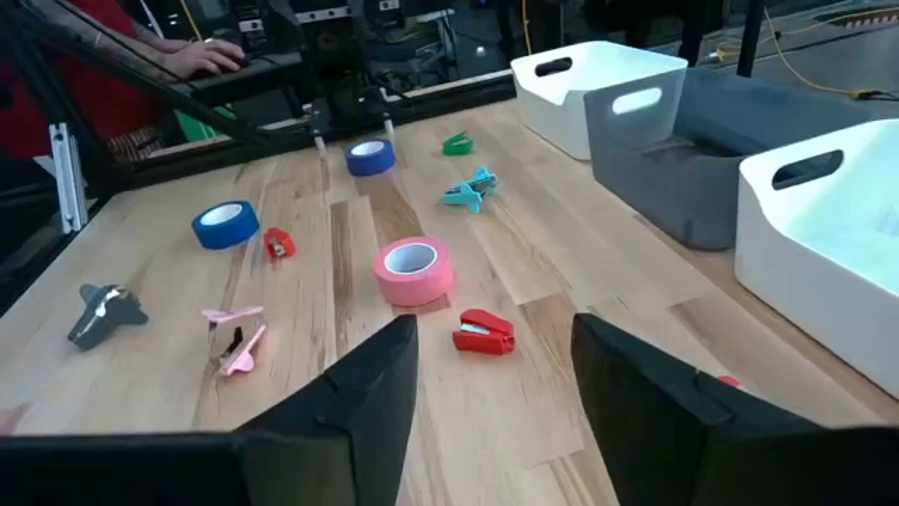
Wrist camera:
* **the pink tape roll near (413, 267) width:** 2.2 in.
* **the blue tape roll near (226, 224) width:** 2.4 in.
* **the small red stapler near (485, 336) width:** 1.3 in.
